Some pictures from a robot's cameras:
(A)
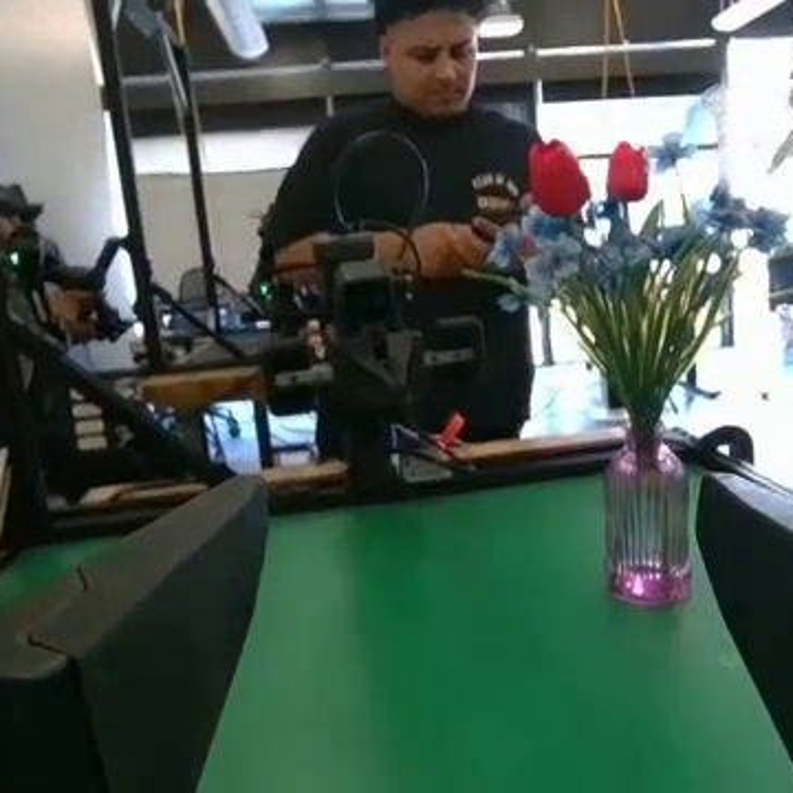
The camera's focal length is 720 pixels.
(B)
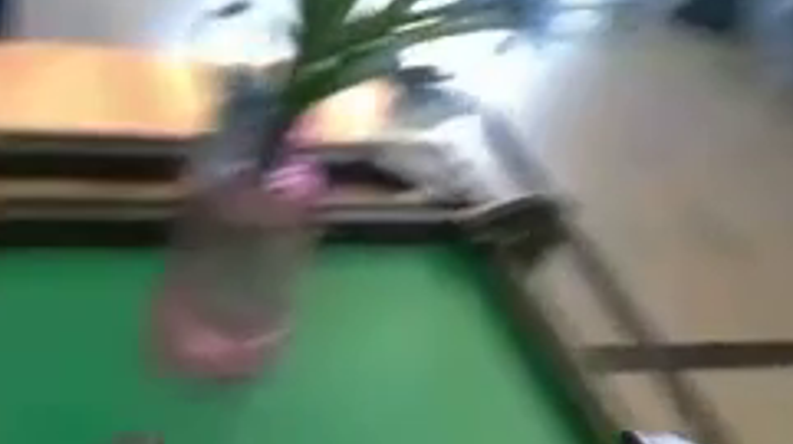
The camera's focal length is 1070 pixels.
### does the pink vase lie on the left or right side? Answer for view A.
Right

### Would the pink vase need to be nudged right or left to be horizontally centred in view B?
Right

